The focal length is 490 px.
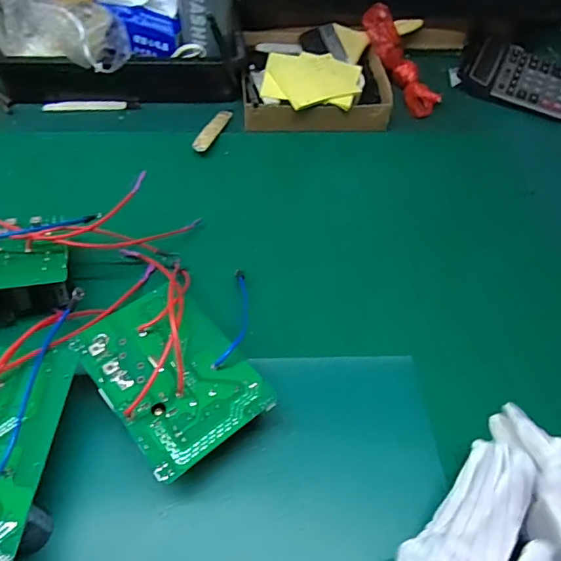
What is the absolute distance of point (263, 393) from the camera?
406 mm

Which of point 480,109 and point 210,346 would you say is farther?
point 480,109

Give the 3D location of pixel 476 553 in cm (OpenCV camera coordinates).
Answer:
(12.2, 17.1, 30.5)

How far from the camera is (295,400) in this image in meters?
0.446

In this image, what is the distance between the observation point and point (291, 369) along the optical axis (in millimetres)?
462

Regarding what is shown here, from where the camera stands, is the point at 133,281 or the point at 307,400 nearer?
the point at 307,400

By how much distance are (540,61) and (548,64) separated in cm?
1.5

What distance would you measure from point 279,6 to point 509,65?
404mm

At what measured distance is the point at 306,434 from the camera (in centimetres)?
43.1

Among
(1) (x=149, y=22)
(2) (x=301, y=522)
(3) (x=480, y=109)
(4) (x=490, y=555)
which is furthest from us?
(3) (x=480, y=109)

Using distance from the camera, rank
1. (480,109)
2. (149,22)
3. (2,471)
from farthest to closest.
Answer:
1. (480,109)
2. (149,22)
3. (2,471)

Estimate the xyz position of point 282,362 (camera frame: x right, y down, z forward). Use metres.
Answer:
(0.002, 0.079, 0.466)

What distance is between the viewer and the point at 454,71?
850 millimetres

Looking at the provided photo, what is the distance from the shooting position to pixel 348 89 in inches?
27.91

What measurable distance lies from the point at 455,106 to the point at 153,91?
495mm

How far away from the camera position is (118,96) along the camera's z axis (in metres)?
0.765

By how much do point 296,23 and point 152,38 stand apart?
252 mm

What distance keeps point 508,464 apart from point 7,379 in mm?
395

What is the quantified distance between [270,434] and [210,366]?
0.269 ft

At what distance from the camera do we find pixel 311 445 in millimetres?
426

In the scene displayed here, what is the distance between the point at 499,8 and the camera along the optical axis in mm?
869

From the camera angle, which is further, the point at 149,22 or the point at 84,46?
the point at 149,22

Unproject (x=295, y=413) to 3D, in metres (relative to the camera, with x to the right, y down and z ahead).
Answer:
(0.013, 0.120, 0.440)
